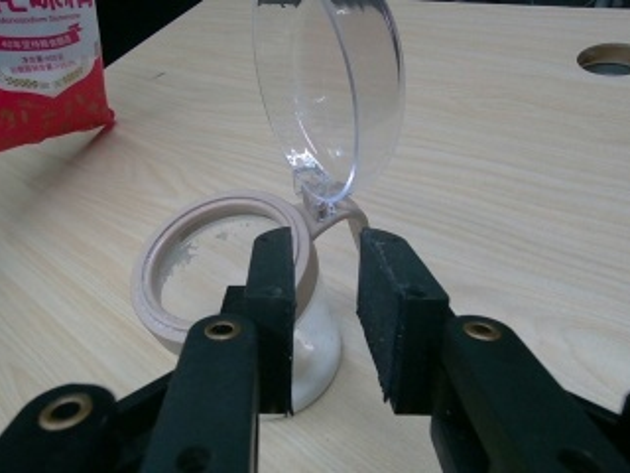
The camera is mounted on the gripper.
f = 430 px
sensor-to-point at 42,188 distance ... 406 millimeters
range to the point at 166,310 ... 177 millimeters
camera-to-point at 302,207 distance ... 190 millimeters
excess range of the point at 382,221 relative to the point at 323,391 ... 68 millimeters
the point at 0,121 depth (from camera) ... 342 millimeters
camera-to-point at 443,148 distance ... 330 millimeters
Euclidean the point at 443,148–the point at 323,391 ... 203 millimeters
